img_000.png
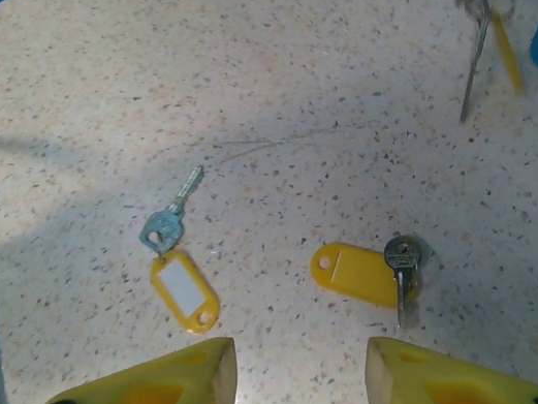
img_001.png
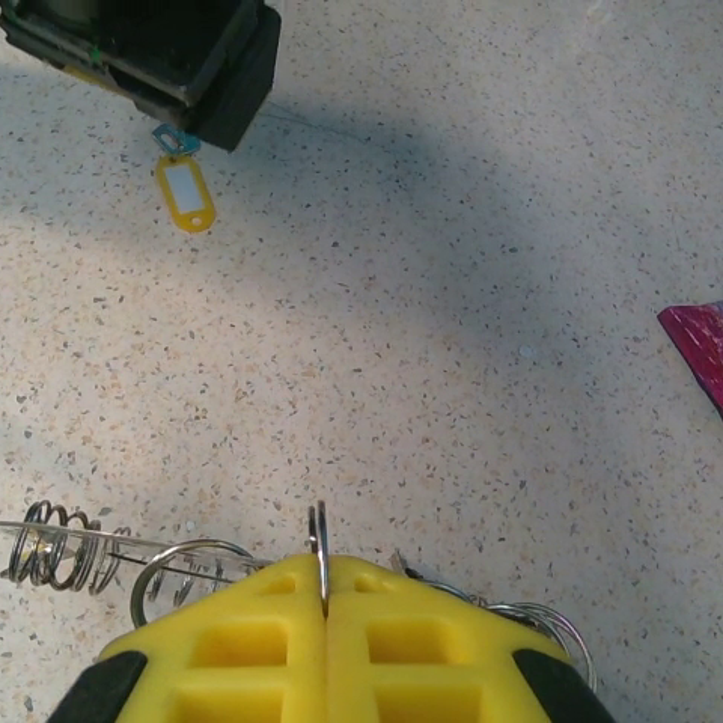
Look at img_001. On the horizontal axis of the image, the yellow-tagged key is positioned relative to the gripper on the left.
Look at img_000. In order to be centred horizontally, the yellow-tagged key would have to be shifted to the left.
